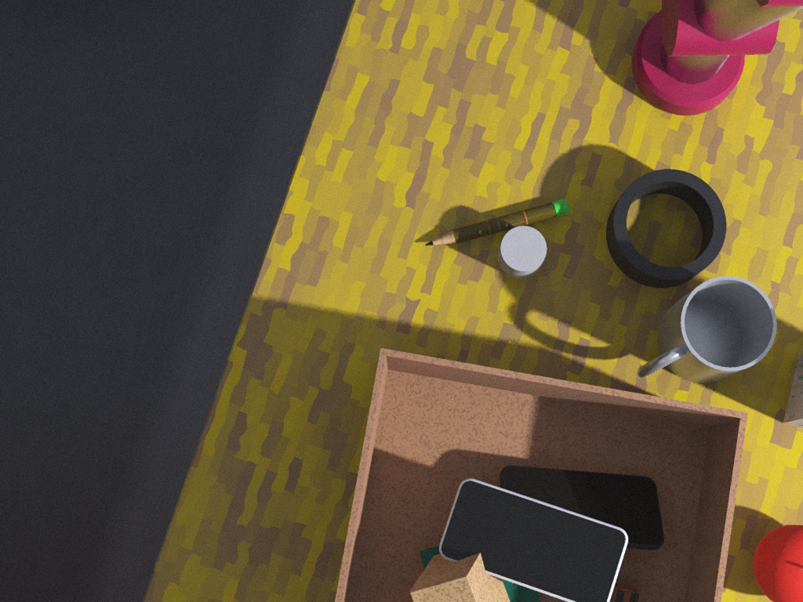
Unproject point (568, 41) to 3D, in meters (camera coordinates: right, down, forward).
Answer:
(0.154, -0.239, 1.316)

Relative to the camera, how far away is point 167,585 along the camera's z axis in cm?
124.6

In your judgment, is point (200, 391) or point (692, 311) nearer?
point (692, 311)

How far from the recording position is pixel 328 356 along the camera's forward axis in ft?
4.182

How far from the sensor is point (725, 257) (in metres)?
1.286

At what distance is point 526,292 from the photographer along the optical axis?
1282mm

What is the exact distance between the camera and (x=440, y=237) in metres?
1.281

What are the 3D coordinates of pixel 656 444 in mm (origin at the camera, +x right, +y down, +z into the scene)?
(225, 127, 1259)

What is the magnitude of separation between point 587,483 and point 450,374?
0.504 feet

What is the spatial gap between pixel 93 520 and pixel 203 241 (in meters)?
0.426

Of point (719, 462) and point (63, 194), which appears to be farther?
point (63, 194)

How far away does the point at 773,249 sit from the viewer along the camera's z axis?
128.7 cm

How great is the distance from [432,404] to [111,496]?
0.887 m

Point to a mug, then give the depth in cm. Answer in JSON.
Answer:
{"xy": [714, 331], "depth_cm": 127.3}

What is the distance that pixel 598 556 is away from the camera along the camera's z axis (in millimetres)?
1166

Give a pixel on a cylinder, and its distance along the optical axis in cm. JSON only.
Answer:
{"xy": [521, 252], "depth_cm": 124.7}

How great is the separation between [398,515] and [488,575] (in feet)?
0.364

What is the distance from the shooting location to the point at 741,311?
1248 mm

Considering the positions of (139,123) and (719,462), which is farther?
(139,123)
